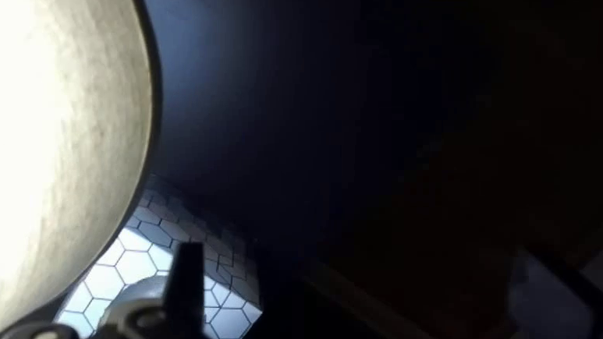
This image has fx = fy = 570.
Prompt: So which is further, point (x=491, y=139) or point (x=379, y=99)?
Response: point (x=491, y=139)

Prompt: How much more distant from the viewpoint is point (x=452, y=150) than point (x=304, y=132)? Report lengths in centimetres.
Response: 72.6

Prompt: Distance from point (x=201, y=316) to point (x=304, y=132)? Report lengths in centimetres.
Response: 36.0

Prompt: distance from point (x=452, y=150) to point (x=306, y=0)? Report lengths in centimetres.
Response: 82.1

